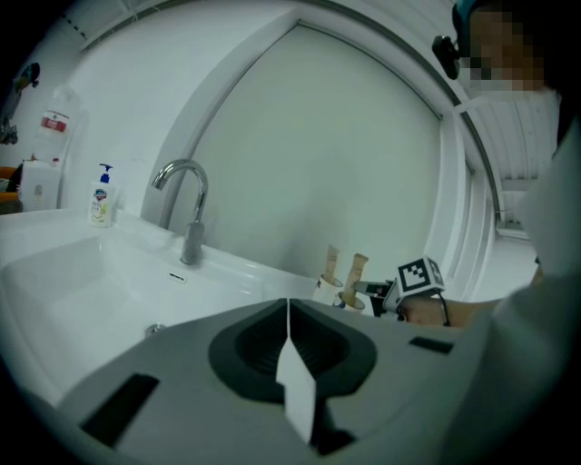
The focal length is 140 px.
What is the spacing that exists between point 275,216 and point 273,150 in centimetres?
28.5

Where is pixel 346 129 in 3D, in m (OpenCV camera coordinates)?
(0.287, -0.521, 0.565)

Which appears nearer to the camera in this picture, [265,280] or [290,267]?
[265,280]

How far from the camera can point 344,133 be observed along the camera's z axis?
56.6 centimetres

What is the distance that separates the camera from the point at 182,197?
484 millimetres

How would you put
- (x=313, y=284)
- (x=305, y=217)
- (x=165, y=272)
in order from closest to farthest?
(x=165, y=272) → (x=313, y=284) → (x=305, y=217)

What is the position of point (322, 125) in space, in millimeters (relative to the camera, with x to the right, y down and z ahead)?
(159, -508, 545)

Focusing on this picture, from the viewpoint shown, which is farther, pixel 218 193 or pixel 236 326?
pixel 218 193

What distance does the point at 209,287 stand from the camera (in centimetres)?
30.7

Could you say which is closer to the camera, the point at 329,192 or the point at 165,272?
the point at 165,272

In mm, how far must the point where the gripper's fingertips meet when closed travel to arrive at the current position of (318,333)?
42

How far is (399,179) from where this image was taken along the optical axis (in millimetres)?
657

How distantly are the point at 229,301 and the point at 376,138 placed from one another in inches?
39.02

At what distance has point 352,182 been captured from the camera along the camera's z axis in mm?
606

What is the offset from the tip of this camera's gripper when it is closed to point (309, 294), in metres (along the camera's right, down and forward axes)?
(0.061, 0.165, 0.344)

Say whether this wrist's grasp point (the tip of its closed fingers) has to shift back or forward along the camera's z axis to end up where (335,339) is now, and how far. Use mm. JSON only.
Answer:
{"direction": "back", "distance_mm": 52}

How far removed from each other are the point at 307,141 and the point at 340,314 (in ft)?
2.164

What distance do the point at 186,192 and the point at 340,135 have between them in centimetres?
75.4

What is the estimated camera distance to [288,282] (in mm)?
451

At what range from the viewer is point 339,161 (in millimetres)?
582

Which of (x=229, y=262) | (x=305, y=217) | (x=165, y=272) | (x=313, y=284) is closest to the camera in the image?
(x=165, y=272)

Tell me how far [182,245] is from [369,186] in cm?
83.3

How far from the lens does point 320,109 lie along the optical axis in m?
0.531

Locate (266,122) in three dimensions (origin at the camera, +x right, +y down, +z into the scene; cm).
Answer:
(-10.1, -48.7, 50.3)

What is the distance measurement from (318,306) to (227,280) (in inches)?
13.17

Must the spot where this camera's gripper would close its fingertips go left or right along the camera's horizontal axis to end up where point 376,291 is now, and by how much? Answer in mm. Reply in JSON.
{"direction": "right", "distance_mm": 182}

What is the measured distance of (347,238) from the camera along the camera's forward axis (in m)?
0.639
